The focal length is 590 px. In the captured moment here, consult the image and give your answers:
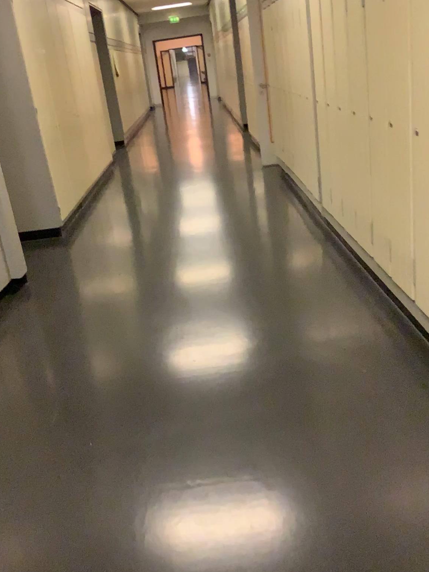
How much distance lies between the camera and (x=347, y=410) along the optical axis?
93.1 inches

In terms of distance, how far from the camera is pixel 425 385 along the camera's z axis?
248 cm

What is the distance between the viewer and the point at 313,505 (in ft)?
6.24

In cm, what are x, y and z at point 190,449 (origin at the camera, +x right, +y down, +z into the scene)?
(-9, 62, 225)

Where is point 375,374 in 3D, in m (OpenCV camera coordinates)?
(0.70, 0.38, 2.59)

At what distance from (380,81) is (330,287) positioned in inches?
49.8

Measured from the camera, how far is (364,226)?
3439 mm

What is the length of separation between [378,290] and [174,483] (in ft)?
6.08

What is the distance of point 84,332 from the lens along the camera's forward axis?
336 centimetres

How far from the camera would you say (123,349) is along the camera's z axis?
311cm

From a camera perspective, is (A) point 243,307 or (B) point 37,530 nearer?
(B) point 37,530

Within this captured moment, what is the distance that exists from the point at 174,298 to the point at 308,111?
195cm

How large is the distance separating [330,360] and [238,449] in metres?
0.74

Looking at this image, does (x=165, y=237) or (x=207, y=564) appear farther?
(x=165, y=237)

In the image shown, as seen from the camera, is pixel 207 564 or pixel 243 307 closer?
pixel 207 564

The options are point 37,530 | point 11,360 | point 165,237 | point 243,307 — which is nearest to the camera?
point 37,530

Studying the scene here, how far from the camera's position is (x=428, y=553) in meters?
1.68

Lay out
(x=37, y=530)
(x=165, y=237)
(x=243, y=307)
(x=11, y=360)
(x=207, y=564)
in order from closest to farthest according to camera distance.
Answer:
(x=207, y=564)
(x=37, y=530)
(x=11, y=360)
(x=243, y=307)
(x=165, y=237)

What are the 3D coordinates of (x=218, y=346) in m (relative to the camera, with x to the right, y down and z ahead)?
(0.02, 0.30, 3.01)

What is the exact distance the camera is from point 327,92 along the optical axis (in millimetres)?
3813

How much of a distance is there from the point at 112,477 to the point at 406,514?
1004mm

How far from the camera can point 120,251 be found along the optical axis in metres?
4.74

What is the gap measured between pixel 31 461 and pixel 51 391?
0.52 m
